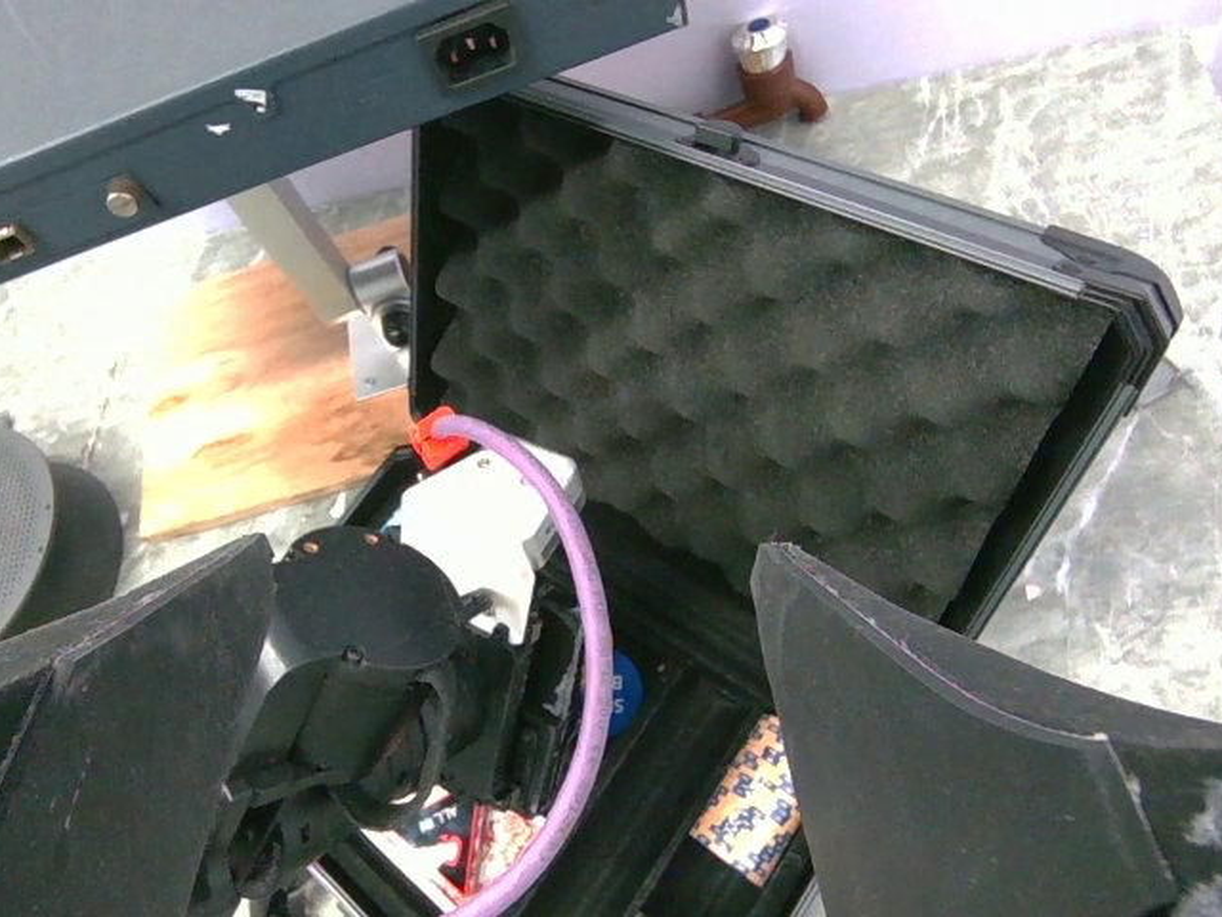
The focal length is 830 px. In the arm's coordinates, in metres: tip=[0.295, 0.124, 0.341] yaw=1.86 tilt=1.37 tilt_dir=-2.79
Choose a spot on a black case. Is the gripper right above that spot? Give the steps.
Black case: pixel (634, 868)
Where the gripper would land: (706, 777)
Offset right in the image ≈ -0.039 m
Offset up in the image ≈ -0.040 m
Image right, in the arm's axes = (cos(yaw), sin(yaw)) = (cos(1.86), sin(1.86)) = (-0.285, 0.958)
Image up, in the arm's axes = (-sin(yaw), cos(yaw)) = (-0.958, -0.285)
Move = offset right × image right + offset up × image up = -0.039 × (-0.285, 0.958) + (-0.040) × (-0.958, -0.285) = (0.049, -0.026) m
Target = tip + move = (0.295, 0.124) + (0.049, -0.026) = (0.344, 0.098) m
Length of the move = √(0.049² + (-0.026)²) = 0.055 m
Lined up (within 0.02 m)? 0.055 ≥ 0.02, so no
